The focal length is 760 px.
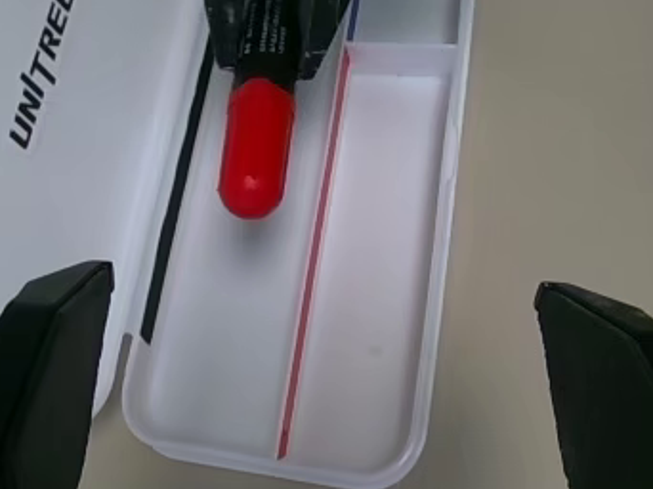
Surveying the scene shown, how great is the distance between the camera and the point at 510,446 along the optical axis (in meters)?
0.208

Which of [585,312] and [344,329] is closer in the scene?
[585,312]

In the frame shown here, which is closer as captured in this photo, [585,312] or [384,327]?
[585,312]

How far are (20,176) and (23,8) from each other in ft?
0.157

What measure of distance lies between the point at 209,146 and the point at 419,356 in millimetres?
98

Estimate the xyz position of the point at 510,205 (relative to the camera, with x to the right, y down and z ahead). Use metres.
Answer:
(0.056, -0.012, 0.234)

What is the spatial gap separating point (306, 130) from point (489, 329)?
86mm

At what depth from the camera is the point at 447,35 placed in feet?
0.838

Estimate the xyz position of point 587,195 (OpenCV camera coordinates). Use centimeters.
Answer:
(7.7, -1.4, 23.2)

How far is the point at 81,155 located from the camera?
0.727ft

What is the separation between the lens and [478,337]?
8.69 inches

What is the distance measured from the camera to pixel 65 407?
9.6 cm

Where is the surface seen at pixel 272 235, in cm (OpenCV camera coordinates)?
(-1.7, -0.3, 23.6)

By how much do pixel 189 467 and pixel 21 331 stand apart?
5.32 inches

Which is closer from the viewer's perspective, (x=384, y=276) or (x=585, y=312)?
(x=585, y=312)

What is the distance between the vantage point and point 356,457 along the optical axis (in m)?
0.210

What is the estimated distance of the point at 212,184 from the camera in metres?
0.246

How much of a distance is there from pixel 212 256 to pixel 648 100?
14.3cm

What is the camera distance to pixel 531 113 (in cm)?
24.4

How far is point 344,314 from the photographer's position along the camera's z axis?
0.225 metres

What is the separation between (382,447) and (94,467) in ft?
0.282
